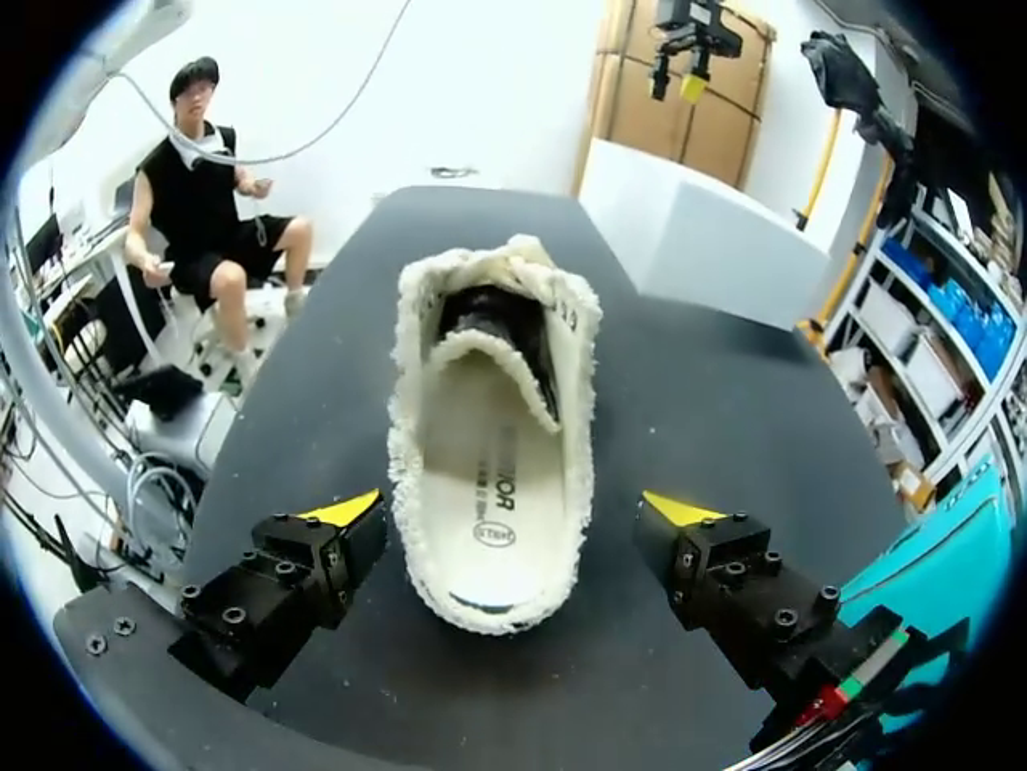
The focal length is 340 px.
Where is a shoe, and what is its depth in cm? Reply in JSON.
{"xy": [490, 408], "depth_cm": 17.0}
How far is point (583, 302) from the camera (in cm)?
13.1
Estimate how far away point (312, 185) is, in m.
1.224
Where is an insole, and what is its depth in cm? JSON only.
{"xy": [493, 466], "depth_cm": 15.3}
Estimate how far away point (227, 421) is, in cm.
67.7
